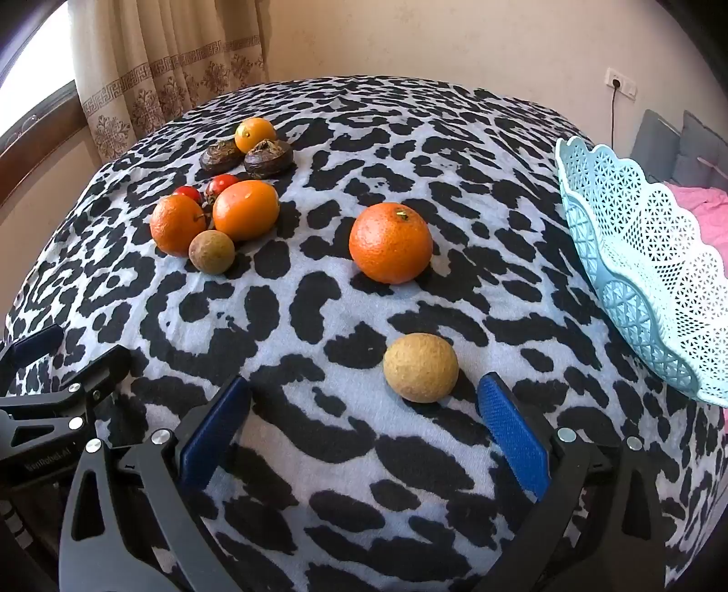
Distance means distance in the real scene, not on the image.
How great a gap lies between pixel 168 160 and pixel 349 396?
330mm

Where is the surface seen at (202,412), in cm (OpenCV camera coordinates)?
(-5.2, 3.8, 7.7)

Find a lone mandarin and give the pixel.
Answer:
[390, 242]

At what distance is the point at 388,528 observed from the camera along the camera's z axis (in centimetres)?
7.2

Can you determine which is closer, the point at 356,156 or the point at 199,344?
the point at 199,344

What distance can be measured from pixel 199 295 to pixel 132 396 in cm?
6.9

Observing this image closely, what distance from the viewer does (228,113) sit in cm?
32.7

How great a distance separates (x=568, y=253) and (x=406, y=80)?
40.5 centimetres

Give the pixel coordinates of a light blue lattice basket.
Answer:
(646, 273)

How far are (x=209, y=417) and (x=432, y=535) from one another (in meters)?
0.09

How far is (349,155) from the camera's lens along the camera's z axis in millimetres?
209

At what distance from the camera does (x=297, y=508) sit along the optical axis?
77 millimetres

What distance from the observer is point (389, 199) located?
0.574 feet

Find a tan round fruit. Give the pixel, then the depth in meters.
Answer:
(420, 374), 0.092 meters

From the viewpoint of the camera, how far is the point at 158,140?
0.934 feet

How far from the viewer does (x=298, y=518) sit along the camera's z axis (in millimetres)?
75

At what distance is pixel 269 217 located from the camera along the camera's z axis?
0.495 ft

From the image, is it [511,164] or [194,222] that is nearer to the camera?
[194,222]

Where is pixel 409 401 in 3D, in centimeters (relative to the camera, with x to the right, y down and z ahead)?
(1.9, 4.1, 10.5)

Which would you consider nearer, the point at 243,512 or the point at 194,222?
the point at 243,512

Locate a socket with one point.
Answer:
(625, 87)
